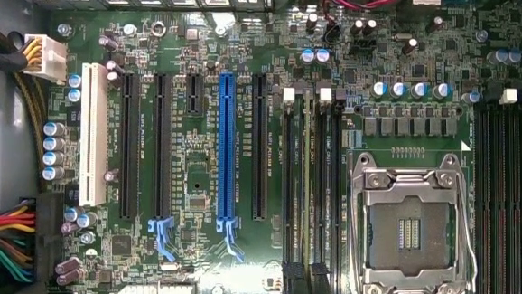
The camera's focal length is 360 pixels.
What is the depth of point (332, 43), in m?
0.229
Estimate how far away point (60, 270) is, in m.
0.211
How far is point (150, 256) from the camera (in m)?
0.223
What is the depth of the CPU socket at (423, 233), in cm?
23.4
